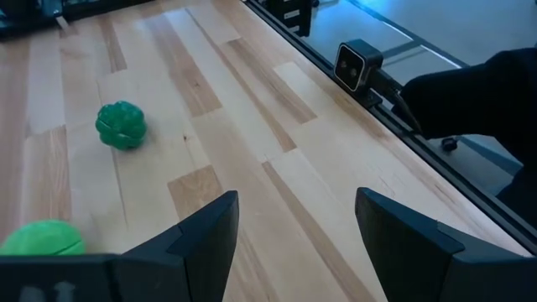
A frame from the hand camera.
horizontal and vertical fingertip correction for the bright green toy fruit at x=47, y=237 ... 17.3 centimetres left, then 6.9 centimetres down.
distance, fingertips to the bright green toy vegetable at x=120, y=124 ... 23.6 centimetres.
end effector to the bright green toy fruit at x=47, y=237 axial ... 6.6 centimetres.
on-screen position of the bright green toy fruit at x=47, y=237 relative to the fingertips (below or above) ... Below.
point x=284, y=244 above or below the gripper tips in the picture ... Below.
